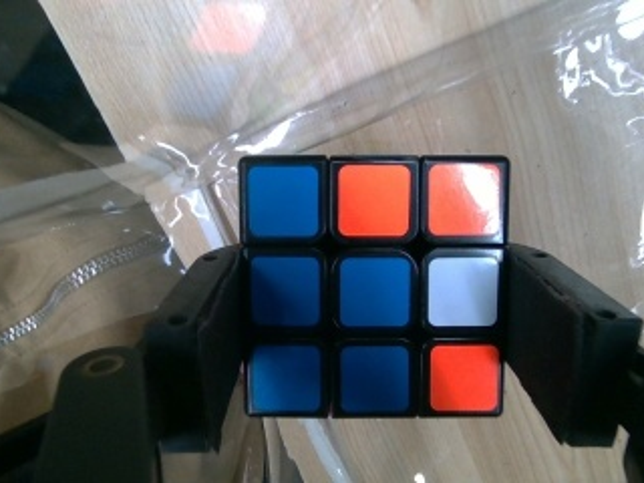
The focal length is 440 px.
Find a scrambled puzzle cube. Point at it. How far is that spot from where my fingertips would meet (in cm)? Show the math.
Where the fingertips would meet: at (368, 266), depth ≈ 11.2 cm
Scrambled puzzle cube: at (373, 288), depth ≈ 9.3 cm
Forward = object depth − fingertip depth = 9.3 − 11.2 = -1.9 cm
Right of the fingertips ≈ 0.0 cm
Down from the fingertips ≈ 0.4 cm
Total distance = √(forward² + right² + down²) = √((-1.9)² + 0.0² + 0.4²) = 1.9 cm
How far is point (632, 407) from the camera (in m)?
0.068
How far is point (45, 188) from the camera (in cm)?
18.5
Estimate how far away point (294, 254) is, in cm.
9.3
